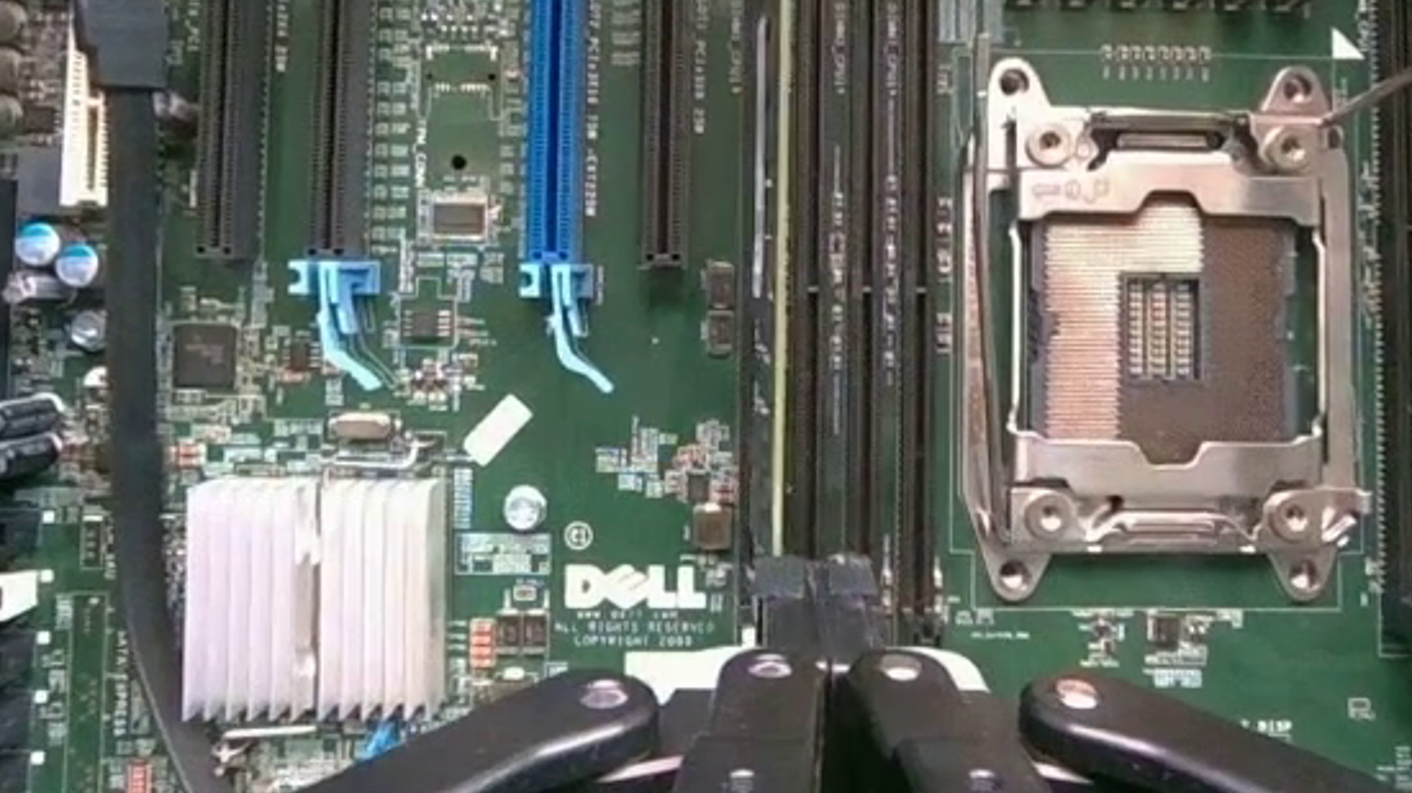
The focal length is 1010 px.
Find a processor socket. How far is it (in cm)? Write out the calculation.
Location: (1161, 263)
Endpoints: (1165, 111), (1165, 553)
Apparent span = 553 − 111 = 442 px
Real span ≈ 8.4 cm
Depth = focal length × real span / apparent span = 1010 × 8.4 / 442 = 19.2 cm
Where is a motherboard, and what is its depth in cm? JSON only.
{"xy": [604, 121], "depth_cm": 19.6}
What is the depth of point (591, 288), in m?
0.192
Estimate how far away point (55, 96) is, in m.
0.194
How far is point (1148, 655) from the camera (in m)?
0.193
